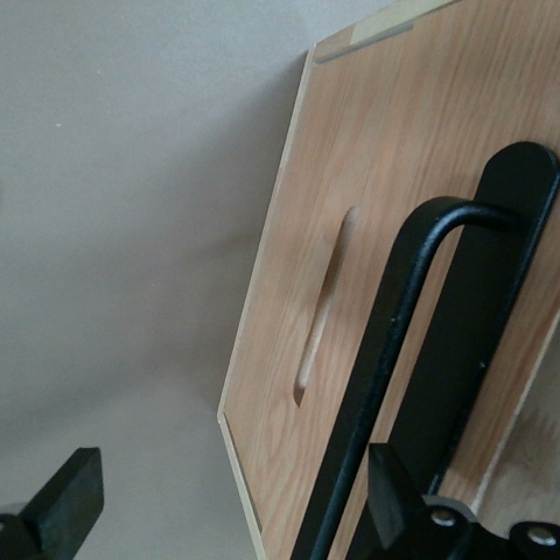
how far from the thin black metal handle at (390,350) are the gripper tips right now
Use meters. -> ~0.065 m
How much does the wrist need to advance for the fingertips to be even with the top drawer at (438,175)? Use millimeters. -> ~34 mm
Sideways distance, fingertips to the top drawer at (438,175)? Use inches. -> 3.2 in to the right
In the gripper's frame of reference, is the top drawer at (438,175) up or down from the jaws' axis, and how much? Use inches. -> 3.7 in up
